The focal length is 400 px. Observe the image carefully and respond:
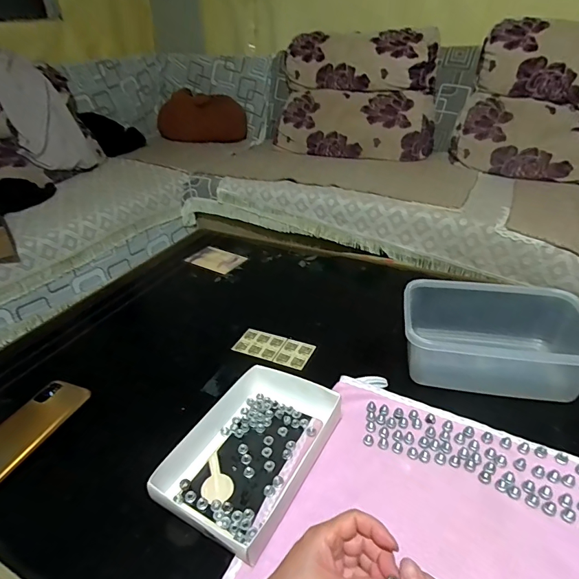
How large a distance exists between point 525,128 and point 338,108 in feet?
2.236

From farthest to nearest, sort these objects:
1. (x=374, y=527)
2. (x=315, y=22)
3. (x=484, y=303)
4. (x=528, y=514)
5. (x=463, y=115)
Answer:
(x=315, y=22), (x=463, y=115), (x=484, y=303), (x=528, y=514), (x=374, y=527)

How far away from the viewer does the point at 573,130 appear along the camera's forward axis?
4.516 ft

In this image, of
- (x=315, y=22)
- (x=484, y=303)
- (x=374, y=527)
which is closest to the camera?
(x=374, y=527)

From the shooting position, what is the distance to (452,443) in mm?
467

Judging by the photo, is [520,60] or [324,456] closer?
[324,456]

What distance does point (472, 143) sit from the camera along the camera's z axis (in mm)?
1511

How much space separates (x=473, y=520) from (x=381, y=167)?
1.386 m

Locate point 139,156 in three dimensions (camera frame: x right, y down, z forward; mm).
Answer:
(-594, -524, 1590)

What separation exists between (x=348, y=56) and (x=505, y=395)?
1.497m

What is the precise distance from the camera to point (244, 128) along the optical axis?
1.876m

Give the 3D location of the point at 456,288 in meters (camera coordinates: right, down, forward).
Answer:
(0.260, -0.001, 0.621)

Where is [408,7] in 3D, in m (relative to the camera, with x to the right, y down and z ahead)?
(0.516, -1.216, 1.764)

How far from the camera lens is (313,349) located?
63.2 centimetres

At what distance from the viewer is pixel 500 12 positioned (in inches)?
66.76

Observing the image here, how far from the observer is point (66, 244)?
110.4 cm

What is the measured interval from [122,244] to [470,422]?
45.60 inches

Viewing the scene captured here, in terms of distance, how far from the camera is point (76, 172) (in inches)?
51.36

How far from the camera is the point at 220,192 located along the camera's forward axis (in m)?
1.424

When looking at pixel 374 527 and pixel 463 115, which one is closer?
pixel 374 527

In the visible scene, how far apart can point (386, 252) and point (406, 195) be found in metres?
0.208

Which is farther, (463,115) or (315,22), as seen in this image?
(315,22)

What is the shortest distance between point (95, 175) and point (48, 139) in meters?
0.167
